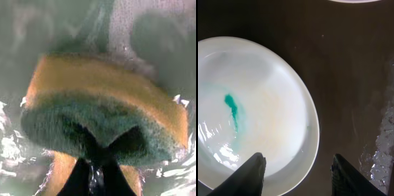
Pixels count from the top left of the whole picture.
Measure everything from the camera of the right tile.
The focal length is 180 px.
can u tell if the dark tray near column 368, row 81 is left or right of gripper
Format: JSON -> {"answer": "right"}
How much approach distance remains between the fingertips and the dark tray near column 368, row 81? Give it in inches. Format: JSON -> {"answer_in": 3.7}
